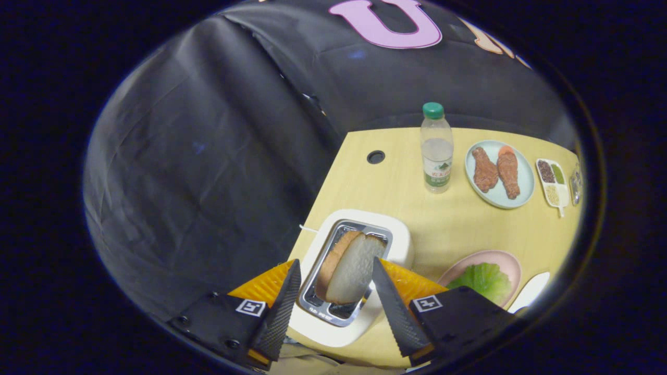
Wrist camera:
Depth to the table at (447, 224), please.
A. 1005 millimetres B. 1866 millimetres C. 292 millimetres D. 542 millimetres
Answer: C
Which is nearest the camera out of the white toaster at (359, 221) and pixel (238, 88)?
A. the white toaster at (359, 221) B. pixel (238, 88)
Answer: A
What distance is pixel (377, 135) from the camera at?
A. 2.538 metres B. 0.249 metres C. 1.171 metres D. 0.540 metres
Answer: D
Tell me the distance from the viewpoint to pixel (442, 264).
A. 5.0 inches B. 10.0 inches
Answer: B
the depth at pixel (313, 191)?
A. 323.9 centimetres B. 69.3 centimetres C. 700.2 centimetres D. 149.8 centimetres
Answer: B
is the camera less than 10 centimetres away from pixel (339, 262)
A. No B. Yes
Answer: A
